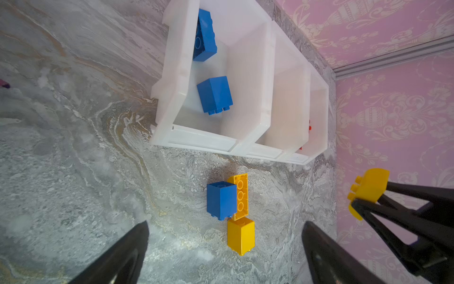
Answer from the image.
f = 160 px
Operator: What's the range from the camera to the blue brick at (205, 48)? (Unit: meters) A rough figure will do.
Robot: 0.20
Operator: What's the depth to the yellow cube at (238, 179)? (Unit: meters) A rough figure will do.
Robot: 0.26
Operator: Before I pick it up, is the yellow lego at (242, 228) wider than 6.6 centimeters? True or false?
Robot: false
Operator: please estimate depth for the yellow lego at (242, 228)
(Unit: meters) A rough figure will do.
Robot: 0.24
